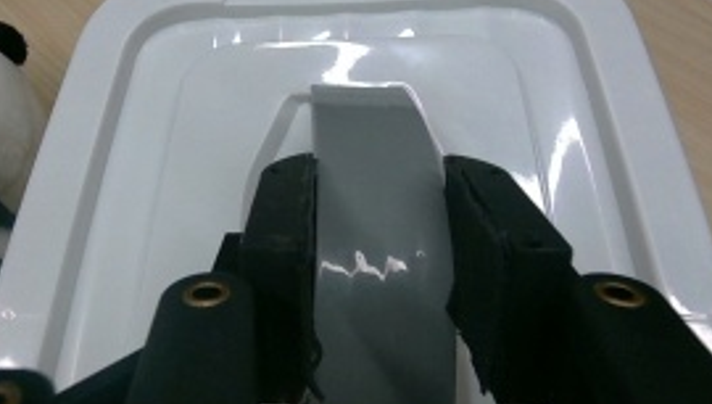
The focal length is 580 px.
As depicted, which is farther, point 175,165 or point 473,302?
point 175,165

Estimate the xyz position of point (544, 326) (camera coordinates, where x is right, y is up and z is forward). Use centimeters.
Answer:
(2.5, -1.7, 8.0)

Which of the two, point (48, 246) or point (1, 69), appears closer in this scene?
point (48, 246)

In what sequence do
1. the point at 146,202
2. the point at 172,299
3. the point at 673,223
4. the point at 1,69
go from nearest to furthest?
the point at 172,299 → the point at 673,223 → the point at 146,202 → the point at 1,69

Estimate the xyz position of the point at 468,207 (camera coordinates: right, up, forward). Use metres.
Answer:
(0.017, -0.001, 0.091)

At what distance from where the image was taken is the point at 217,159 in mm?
211

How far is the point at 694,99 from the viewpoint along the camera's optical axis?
0.32 m

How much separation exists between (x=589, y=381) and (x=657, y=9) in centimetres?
35.3

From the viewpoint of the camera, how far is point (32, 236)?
0.19 meters

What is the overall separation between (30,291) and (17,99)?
4.56 inches

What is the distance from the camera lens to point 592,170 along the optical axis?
20.2cm

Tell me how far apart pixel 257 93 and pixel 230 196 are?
45mm

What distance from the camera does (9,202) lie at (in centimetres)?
25.1

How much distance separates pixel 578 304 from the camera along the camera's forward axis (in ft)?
0.24

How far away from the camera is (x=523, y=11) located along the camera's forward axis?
0.23 metres

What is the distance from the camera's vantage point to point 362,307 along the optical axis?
94 mm

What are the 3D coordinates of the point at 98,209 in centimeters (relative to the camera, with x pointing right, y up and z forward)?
(-9.3, -0.3, 20.3)

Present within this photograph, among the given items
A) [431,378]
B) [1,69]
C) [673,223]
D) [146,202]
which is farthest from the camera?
[1,69]

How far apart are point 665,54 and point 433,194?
293 millimetres

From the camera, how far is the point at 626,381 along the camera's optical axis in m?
0.06

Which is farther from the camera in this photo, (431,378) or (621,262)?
(621,262)

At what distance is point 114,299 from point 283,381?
129 millimetres

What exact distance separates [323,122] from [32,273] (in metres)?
0.12
